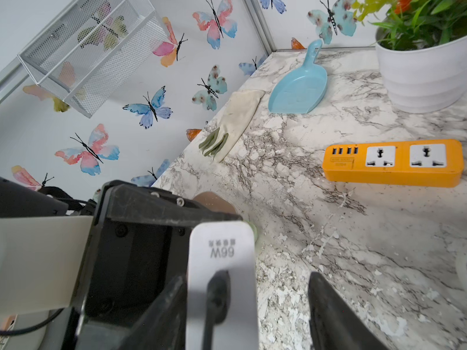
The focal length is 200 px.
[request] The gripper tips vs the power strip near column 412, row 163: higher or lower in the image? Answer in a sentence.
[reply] In the image, the gripper tips appear lower than the power strip near column 412, row 163.
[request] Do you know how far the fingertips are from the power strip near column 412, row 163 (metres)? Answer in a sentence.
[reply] I estimate 0.279 m.
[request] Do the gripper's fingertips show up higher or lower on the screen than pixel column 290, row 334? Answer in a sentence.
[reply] In the shot, the gripper's fingertips appear higher than pixel column 290, row 334.
